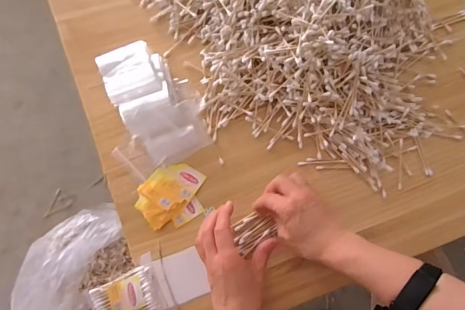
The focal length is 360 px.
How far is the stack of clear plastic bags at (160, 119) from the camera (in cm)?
47.1
